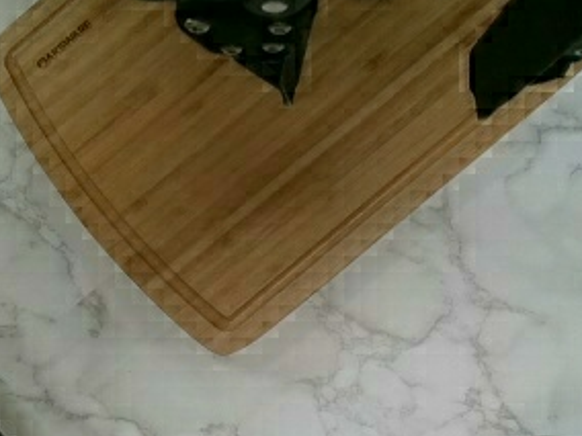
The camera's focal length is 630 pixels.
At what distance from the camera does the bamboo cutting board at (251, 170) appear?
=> 44.6 cm.
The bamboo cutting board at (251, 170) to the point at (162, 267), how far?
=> 9.1 cm.
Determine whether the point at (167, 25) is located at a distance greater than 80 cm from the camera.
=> No.
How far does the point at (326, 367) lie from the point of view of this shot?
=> 43.6 cm.
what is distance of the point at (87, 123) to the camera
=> 44.7 cm.
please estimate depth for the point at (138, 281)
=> 43.3 cm.
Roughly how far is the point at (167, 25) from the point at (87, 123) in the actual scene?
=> 9.2 cm.
